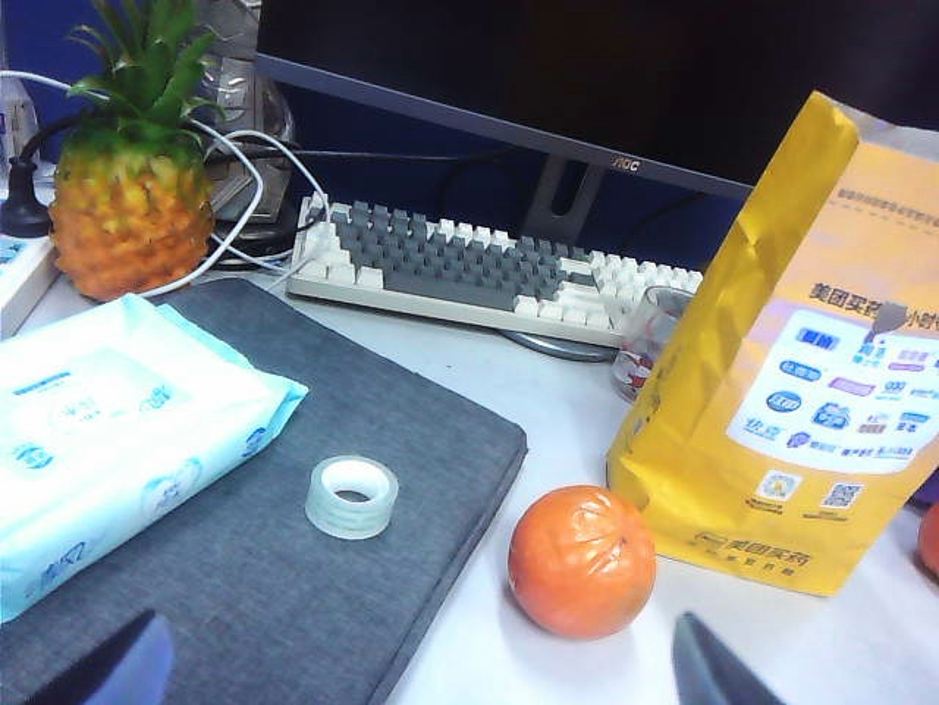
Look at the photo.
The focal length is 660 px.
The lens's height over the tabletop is 30 cm.
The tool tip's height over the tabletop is 21 cm.
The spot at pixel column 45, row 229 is 4 cm above the tabletop.
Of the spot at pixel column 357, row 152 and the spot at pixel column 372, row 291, the spot at pixel column 372, row 291 is lower.
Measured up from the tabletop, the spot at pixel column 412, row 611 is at 2 cm.
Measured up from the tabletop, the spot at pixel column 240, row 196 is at 7 cm.
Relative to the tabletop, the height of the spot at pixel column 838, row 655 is 0 cm.
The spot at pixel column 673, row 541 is 2 cm above the tabletop.
